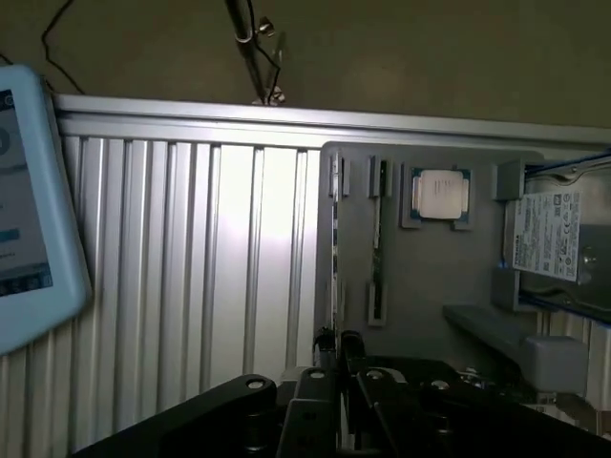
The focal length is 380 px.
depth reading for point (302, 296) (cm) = 34.4
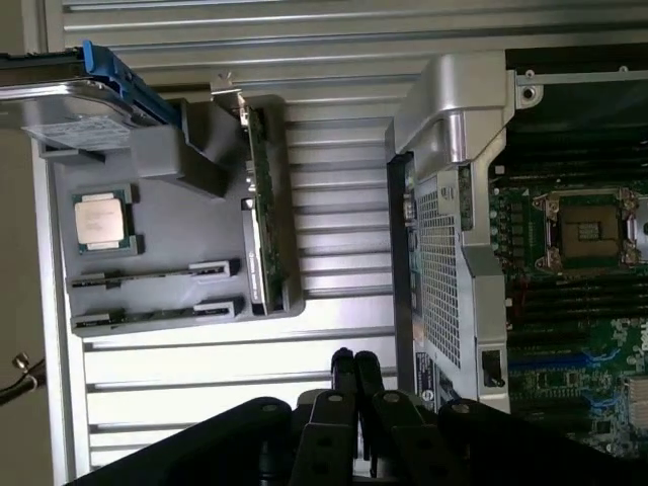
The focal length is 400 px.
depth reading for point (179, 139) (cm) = 23.0
